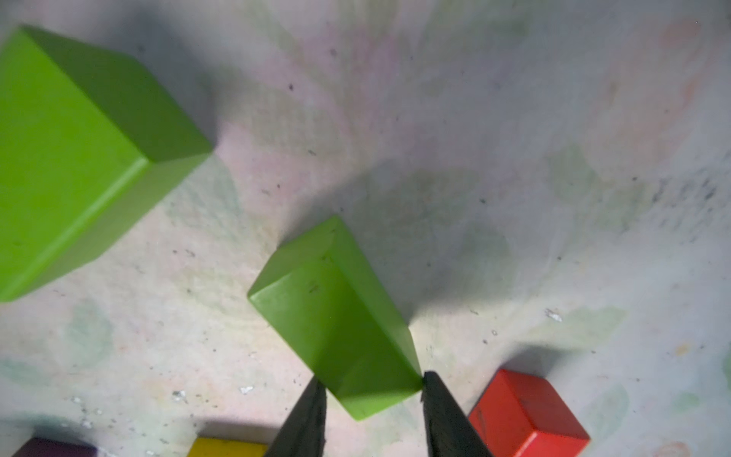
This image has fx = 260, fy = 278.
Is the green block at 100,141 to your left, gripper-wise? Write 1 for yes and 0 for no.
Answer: 1
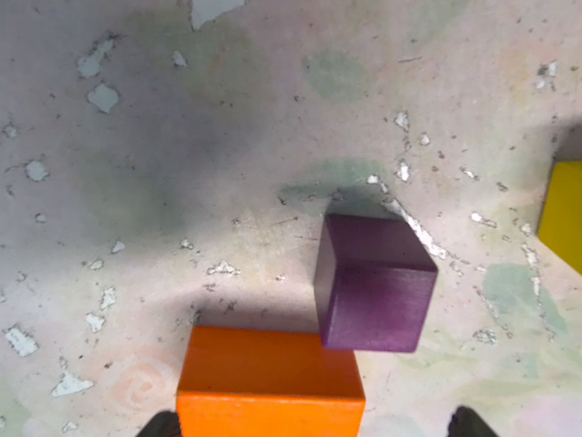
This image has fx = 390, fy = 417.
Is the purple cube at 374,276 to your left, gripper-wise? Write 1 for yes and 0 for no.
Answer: 0
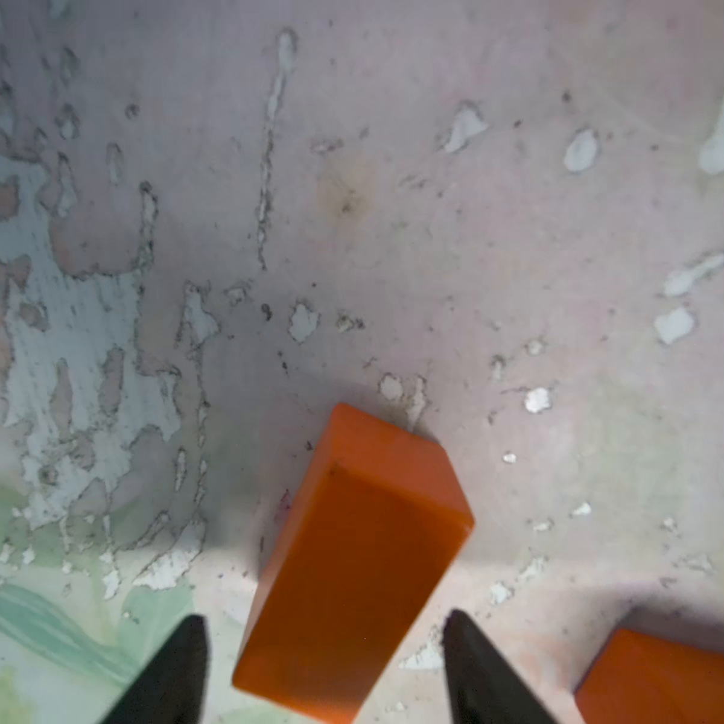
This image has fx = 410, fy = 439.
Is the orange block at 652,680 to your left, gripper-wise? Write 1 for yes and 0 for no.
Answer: 0
